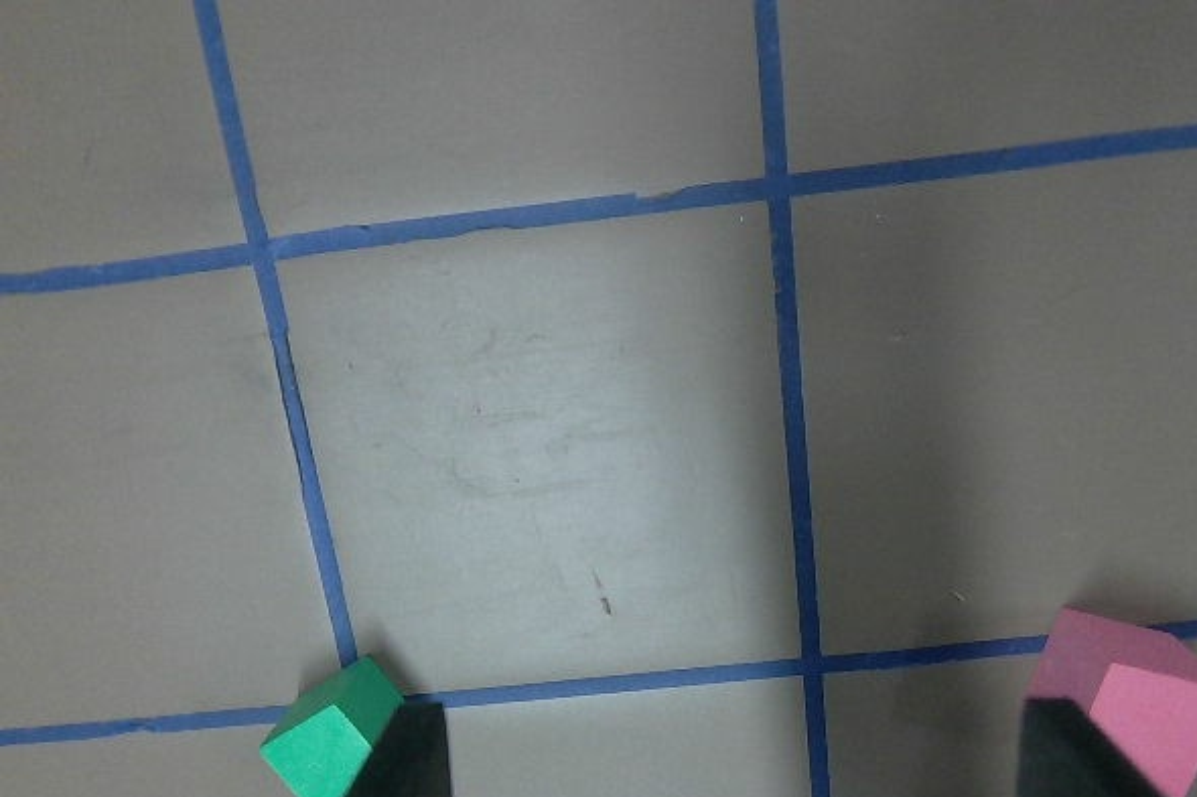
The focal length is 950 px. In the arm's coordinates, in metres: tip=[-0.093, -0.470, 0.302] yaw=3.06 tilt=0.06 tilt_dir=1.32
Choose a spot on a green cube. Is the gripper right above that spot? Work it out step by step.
Green cube: pixel (317, 749)
Going straight down, the gripper lands at: (708, 399)
Gap right in the image ≈ -0.187 m
Gap up in the image ≈ -0.157 m
Image right, in the arm's axes = (cos(yaw), sin(yaw)) = (cos(3.06), sin(3.06)) = (-0.997, 0.082)
Image up, in the arm's axes = (-sin(yaw), cos(yaw)) = (-0.082, -0.997)
Move = gap right × image right + gap up × image up = -0.187 × (-0.997, 0.082) + (-0.157) × (-0.082, -0.997) = (0.199, 0.141) m
Target = tip + move = (-0.093, -0.470) + (0.199, 0.141) = (0.106, -0.329) m
Length of the move = √(0.199² + 0.141²) = 0.244 m
Lined up (within 0.02 m)? 0.244 ≥ 0.02, so no
